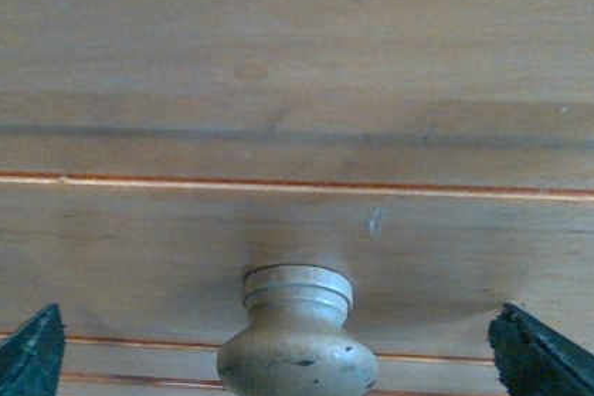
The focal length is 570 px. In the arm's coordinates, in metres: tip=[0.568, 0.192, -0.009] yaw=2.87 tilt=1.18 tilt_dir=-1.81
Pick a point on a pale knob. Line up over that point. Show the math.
Pale knob: at (297, 347)
Where the gripper would land: (268, 318)
Offset right in the picture ≈ 0.004 m
Offset up in the picture ≈ -0.011 m
Picture right, in the arm's axes = (cos(yaw), sin(yaw)) = (cos(2.87), sin(2.87)) = (-0.963, 0.268)
Picture up, in the arm's axes = (-sin(yaw), cos(yaw)) = (-0.268, -0.963)
Move = offset right * picture right + offset up * picture up = 0.004 * (-0.963, 0.268) + (-0.011) * (-0.268, -0.963) = (-0.001, 0.012) m
Goal = tip + move = (0.568, 0.192) + (-0.001, 0.012) = (0.567, 0.204) m
Length of the move = sqrt((-0.001)^2 + 0.012^2) = 0.012 m
Lined up already (within 0.02 m)? 0.012 < 0.02, so yes
